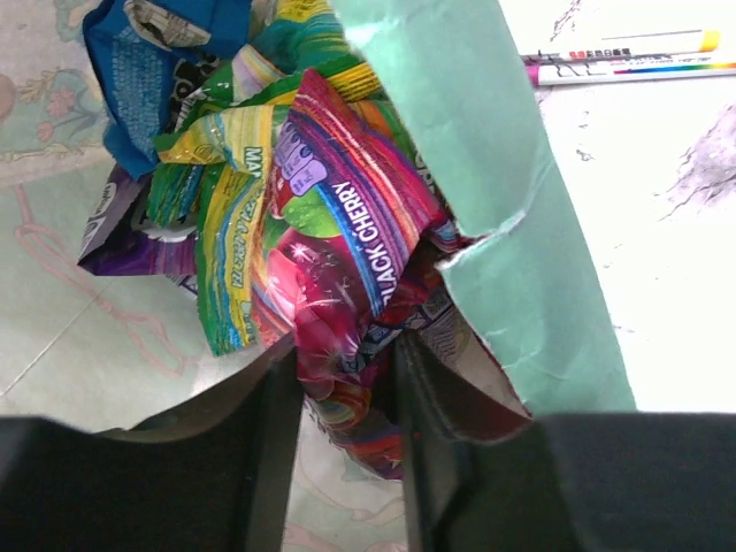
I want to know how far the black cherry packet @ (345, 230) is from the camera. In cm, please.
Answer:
Maybe 12.5 centimeters.
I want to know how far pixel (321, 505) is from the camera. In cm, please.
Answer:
Maybe 26.0 centimeters.
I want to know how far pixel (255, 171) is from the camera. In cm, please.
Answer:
Maybe 15.5 centimeters.
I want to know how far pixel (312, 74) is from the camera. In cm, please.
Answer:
Maybe 14.0 centimeters.
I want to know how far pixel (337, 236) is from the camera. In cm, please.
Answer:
Maybe 12.6 centimeters.
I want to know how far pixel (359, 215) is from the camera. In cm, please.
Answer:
Maybe 12.5 centimeters.
